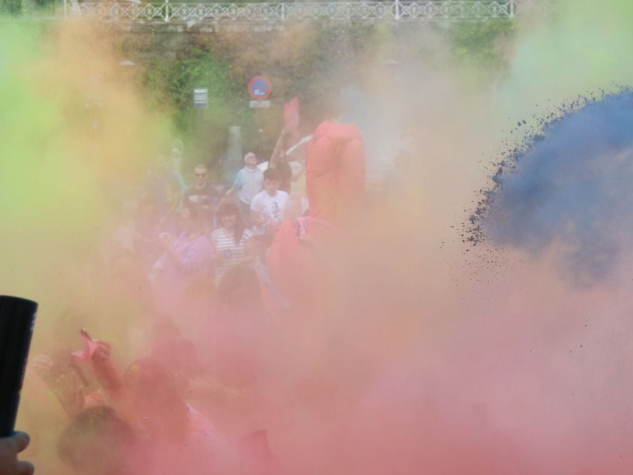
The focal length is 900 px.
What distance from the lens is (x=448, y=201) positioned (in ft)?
12.9

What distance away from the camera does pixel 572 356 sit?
2.82 metres

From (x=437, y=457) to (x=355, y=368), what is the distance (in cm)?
58

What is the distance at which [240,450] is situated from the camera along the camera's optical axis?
2.71 meters

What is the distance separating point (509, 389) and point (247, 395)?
3.09 ft

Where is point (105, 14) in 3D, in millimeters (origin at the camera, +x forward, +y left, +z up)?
(5053, 1150, 1221)

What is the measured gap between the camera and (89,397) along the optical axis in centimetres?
288

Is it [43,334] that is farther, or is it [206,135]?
[206,135]

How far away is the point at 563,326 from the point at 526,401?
0.89 feet

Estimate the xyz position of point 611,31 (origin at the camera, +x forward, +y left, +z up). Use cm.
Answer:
(371, -124, 86)

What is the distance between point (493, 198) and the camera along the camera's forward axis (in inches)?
130

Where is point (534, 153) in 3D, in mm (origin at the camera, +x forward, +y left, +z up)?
(3198, -784, 302)

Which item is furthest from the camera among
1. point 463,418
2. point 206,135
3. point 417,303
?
point 206,135

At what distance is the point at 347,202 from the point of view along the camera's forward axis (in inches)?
167

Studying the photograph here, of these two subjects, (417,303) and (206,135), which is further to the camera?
(206,135)

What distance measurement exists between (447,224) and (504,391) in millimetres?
1019

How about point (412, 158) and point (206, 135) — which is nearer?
point (412, 158)

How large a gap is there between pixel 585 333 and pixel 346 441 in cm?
84

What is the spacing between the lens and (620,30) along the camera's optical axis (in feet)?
12.1

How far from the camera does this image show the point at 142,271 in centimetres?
416

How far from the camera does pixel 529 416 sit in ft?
9.14

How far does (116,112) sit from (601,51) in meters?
2.42

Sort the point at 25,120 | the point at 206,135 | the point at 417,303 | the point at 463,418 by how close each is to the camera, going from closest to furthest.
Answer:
the point at 463,418 → the point at 417,303 → the point at 25,120 → the point at 206,135
